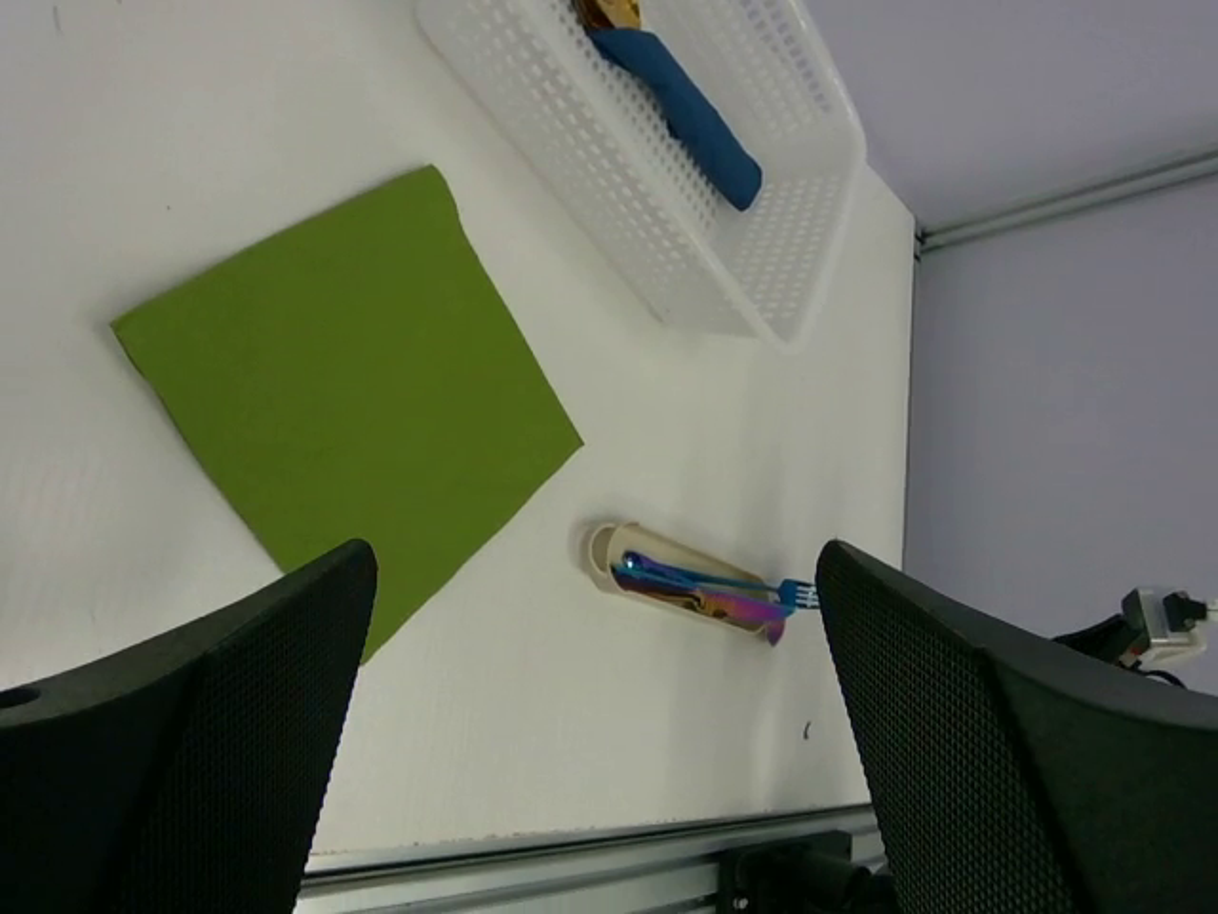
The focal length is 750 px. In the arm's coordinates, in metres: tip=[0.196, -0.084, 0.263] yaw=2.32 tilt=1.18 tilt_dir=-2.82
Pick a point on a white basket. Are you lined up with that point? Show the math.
White basket: at (716, 267)
Where the gripper would land, going straight down: (192, 553)
Error right in the image ≈ 0.244 m
Error up in the image ≈ 0.169 m
Image right, in the arm's axes = (cos(yaw), sin(yaw)) = (cos(2.32), sin(2.32)) = (-0.681, 0.732)
Image up, in the arm's axes = (-sin(yaw), cos(yaw)) = (-0.732, -0.681)
Move = error right × image right + error up × image up = 0.244 × (-0.681, 0.732) + 0.169 × (-0.732, -0.681) = (-0.290, 0.064) m
New position = tip + move = (0.196, -0.084) + (-0.290, 0.064) = (-0.094, -0.020) m
Length of the move = √((-0.290)² + 0.064²) = 0.297 m
Lined up (within 0.02 m)? 0.297 ≥ 0.02, so no
